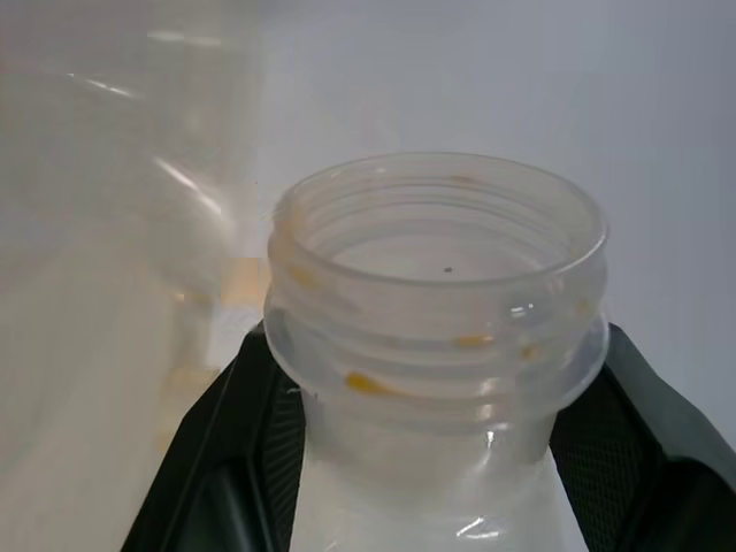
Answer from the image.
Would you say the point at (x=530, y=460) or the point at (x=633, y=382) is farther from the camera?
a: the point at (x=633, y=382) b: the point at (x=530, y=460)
b: the point at (x=530, y=460)
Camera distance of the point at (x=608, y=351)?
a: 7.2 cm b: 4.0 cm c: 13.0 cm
a: 7.2 cm
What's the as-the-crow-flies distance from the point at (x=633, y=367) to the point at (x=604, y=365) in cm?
0.4 cm
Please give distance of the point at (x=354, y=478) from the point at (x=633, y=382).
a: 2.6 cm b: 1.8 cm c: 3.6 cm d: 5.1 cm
d: 5.1 cm
